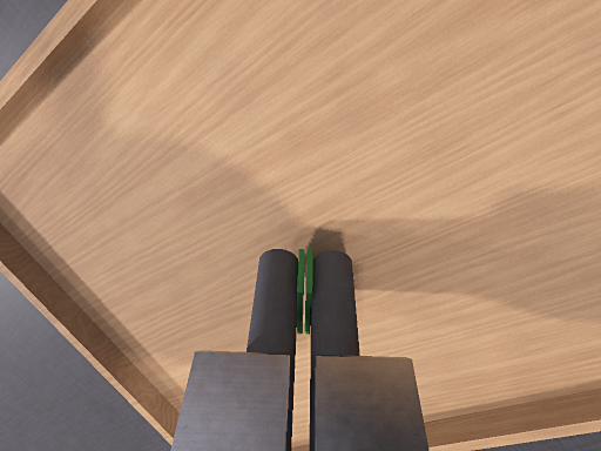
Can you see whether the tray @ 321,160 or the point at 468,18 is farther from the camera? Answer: The tray @ 321,160 is the farther one.
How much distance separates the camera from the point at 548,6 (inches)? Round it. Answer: Depth: 4 inches.
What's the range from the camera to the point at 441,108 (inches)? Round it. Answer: Its depth is about 4 inches.
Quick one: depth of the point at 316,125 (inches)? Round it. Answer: It's roughly 5 inches from the lens.
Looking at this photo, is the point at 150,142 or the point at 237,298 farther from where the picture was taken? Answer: My answer is the point at 237,298.
